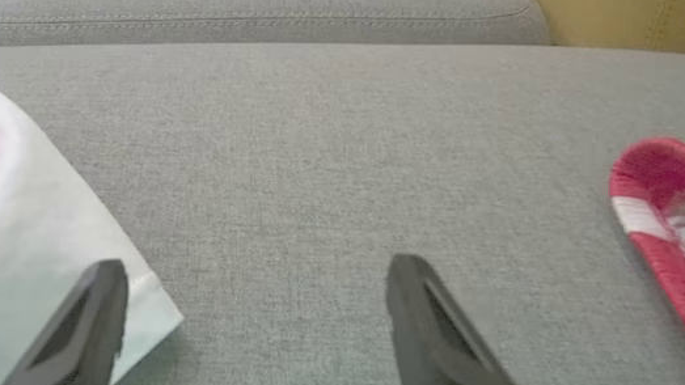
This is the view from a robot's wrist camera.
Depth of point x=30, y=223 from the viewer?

approx. 0.159 meters

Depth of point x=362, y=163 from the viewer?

approx. 0.260 meters

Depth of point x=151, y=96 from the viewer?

approx. 0.298 meters

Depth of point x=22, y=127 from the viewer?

approx. 0.185 meters

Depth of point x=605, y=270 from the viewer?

approx. 0.221 meters

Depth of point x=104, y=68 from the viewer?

approx. 0.330 meters

